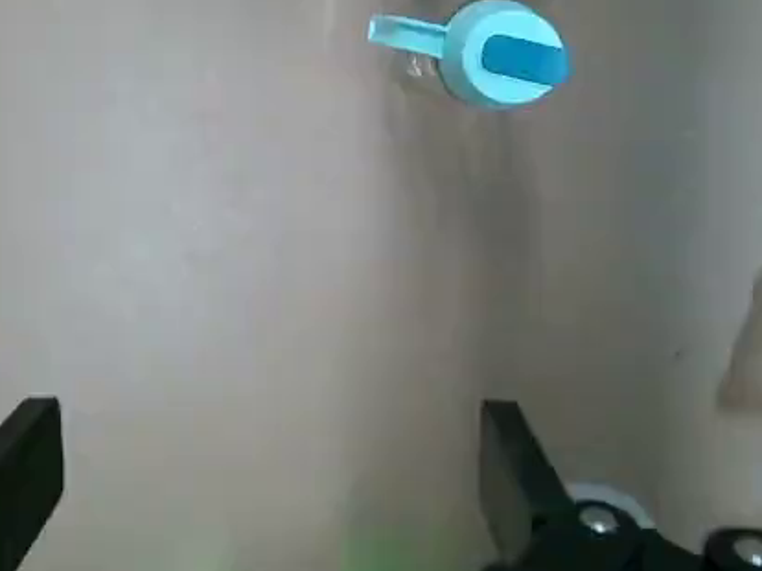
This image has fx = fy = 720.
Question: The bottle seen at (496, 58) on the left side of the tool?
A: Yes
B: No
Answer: B

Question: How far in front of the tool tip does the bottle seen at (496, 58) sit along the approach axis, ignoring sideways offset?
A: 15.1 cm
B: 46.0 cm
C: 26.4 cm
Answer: C

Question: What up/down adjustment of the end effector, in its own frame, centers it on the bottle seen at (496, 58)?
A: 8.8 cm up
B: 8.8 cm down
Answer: A

